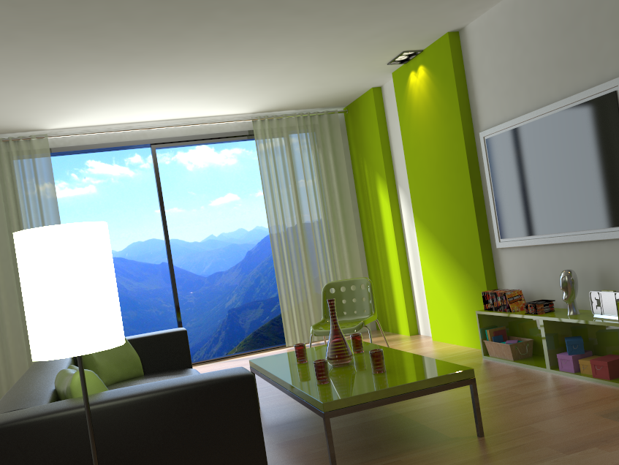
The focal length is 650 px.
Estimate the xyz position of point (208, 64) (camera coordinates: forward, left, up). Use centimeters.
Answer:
(522, 80, 134)

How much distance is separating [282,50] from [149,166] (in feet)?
27.9

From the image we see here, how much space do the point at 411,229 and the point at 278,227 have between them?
1526 millimetres

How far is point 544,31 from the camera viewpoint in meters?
4.35

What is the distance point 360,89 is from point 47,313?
5.37m

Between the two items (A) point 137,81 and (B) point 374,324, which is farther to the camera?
(B) point 374,324

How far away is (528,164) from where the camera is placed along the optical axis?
4639 millimetres

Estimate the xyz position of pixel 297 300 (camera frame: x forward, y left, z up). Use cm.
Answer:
(725, 13, -76)

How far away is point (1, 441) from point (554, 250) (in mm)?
3670

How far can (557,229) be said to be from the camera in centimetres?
443

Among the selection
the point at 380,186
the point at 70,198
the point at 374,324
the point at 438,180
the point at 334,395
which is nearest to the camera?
the point at 334,395

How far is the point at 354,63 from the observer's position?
583cm

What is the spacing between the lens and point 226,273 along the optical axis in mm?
13273

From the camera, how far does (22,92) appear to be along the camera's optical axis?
522 centimetres

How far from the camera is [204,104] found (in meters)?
6.50

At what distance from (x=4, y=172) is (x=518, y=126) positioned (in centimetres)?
484

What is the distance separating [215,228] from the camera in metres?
13.3

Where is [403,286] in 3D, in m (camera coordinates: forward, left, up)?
(6.77, -0.99, -0.56)

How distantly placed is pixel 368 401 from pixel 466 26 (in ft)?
11.2

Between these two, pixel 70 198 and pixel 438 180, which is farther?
pixel 70 198

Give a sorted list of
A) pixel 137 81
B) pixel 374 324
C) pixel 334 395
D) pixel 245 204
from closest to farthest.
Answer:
1. pixel 334 395
2. pixel 137 81
3. pixel 374 324
4. pixel 245 204

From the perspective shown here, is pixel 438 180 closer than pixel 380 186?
Yes

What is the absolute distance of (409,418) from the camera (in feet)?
12.2
